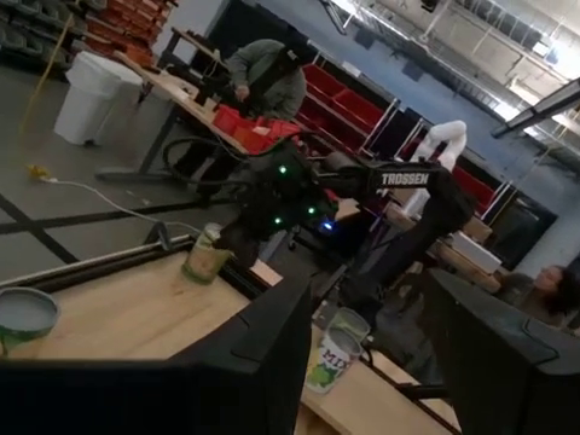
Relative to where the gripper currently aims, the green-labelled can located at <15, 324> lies 0.338 metres to the left and 0.177 metres down.
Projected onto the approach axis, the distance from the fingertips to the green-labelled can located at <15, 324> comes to 0.235 metres.
